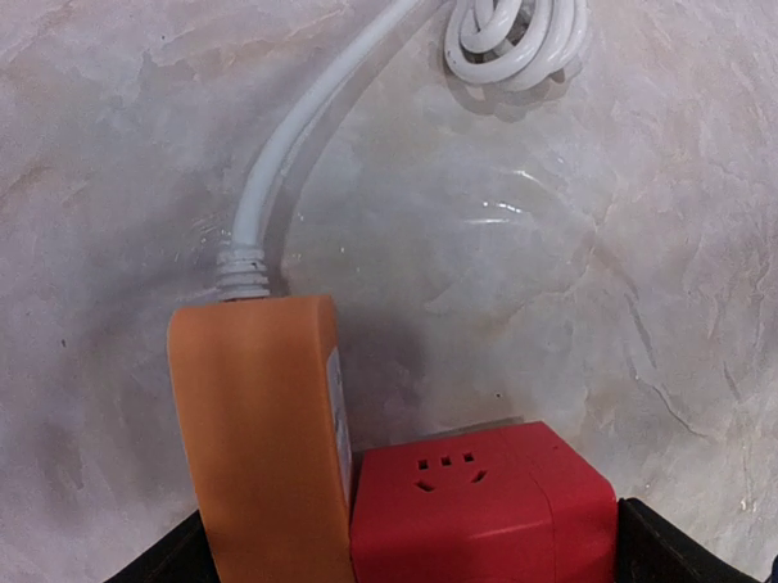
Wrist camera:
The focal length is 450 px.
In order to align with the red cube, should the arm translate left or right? right
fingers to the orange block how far 53 millimeters
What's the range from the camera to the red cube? 86 millimeters
